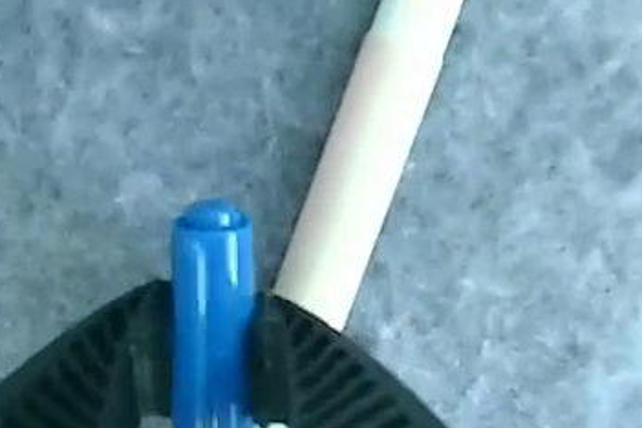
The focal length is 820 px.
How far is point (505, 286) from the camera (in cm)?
13.6
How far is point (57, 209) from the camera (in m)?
0.131
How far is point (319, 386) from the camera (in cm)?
10.2
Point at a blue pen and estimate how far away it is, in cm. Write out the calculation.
Pixel: (211, 264)
Edges: (172, 395), (249, 395)
Size in the image = 249 − 172 = 77 px
Physical size ≈ 1.1 cm
Distance = focal length × physical size / size in the image = 820 × 1.1 / 77 = 11.7 cm
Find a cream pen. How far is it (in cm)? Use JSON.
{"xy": [370, 145], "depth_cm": 12.5}
